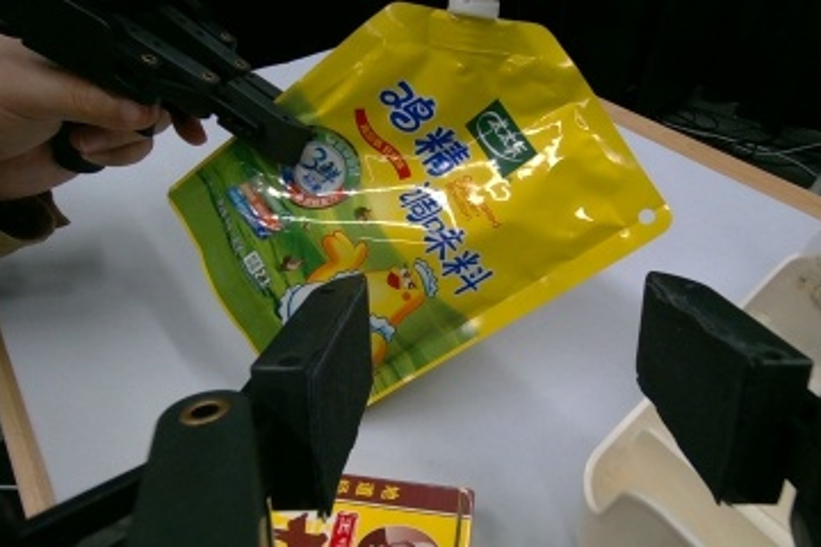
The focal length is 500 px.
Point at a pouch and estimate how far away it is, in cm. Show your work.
Location: (439, 194)
Opposite edges: (231, 315), (582, 81)
Size in the image = √((582 - 231)² + (315 - 81)²) = 422 px
Real size ≈ 20.5 cm
Depth = focal length × real size / size in the image = 500 × 20.5 / 422 = 24.3 cm
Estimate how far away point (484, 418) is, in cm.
26.2
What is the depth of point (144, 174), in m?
0.403
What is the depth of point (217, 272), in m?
0.253
